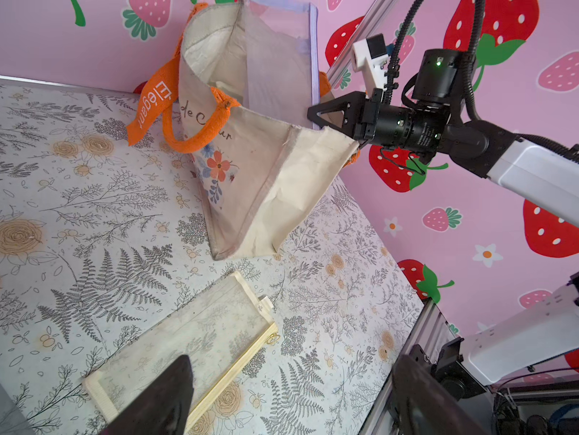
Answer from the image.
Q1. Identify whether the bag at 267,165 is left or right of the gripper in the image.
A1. left

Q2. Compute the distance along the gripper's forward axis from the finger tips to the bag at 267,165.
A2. 24.7 cm

